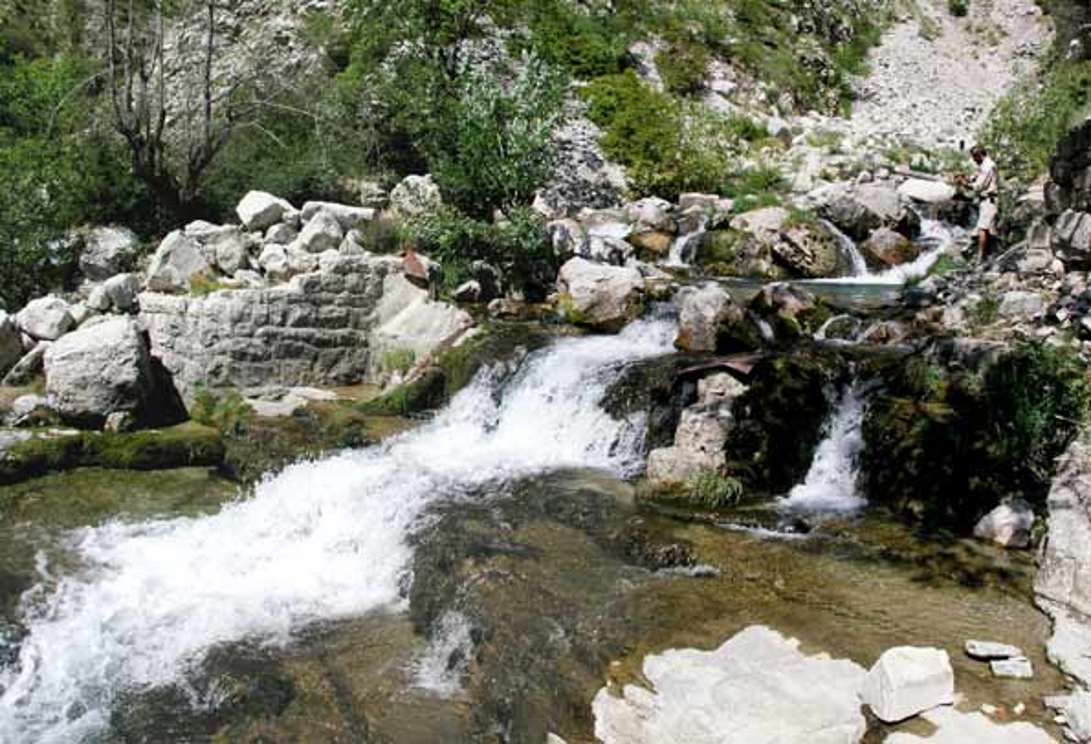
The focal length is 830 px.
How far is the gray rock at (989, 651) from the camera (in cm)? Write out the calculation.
Edge pixels: (963, 649), (1022, 653)
Real size ≈ 32.5 cm
Apparent size = sqrt((1022 - 963)^2 + (653 - 649)^2) = 59 px
Depth = focal length * real size / apparent size = 830 * 32.5 / 59 = 457.2 cm
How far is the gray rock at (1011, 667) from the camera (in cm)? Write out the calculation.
Edge pixels: (989, 669), (1032, 667)
Real size ≈ 22.8 cm
Apparent size = sqrt((1032 - 989)^2 + (669 - 667)^2) = 43 px
Depth = focal length * real size / apparent size = 830 * 22.8 / 43 = 440.1 cm
